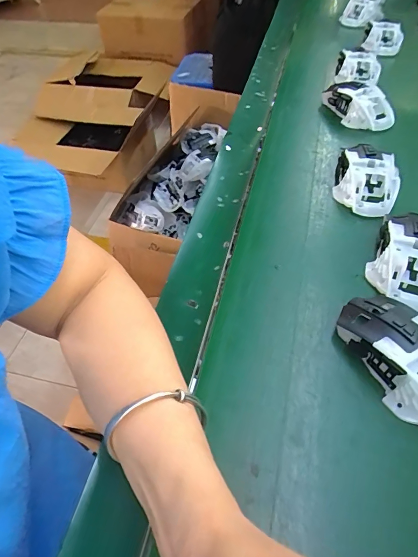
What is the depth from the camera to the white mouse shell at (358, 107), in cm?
51.4
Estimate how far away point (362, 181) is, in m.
0.38
